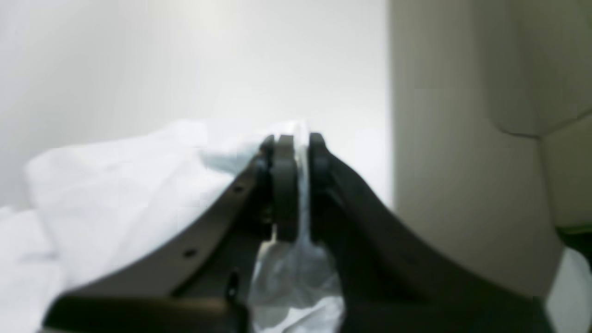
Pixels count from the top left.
Q: How far is pixel (489, 110) from me, looking through this camera?
A: ~11.2 inches.
Q: depth of pixel (245, 53)
A: ~10.7 inches.
Q: Work out how far pixel (396, 33) is from the camera's viewpoint.
A: ~12.1 inches.
